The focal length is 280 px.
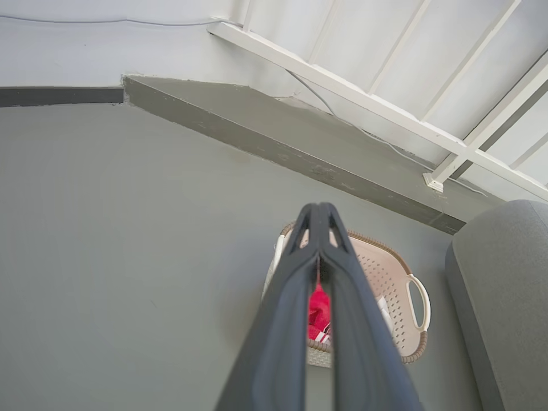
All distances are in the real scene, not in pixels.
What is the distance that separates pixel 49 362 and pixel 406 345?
0.540 m

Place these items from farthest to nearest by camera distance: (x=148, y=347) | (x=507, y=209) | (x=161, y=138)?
(x=161, y=138) > (x=507, y=209) > (x=148, y=347)

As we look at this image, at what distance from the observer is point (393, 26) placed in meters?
0.841

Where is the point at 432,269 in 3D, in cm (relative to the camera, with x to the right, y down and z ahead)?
(46.5, 19.0, 77.4)

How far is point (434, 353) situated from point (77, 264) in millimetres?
735

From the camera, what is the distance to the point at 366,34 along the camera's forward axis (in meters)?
0.873

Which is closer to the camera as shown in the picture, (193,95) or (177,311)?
(177,311)

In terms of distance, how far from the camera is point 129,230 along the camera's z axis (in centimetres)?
56.7

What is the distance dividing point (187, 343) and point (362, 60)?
0.975m

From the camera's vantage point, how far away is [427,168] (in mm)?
1046

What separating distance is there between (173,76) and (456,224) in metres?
1.014

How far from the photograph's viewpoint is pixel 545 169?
34.61 inches

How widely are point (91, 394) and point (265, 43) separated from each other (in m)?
0.812

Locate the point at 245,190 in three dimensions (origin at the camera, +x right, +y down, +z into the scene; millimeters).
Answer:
(-72, -39, 734)

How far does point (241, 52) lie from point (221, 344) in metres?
0.785

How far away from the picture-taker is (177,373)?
449mm

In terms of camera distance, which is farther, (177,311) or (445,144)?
(445,144)

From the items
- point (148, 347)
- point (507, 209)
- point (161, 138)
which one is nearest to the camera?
point (148, 347)

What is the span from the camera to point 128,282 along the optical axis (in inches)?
20.06

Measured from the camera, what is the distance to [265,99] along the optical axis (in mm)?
946

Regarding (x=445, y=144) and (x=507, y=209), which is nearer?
(x=507, y=209)

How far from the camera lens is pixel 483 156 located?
2.780ft

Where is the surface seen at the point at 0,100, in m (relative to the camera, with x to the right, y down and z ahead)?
(-0.596, -0.229, 0.641)
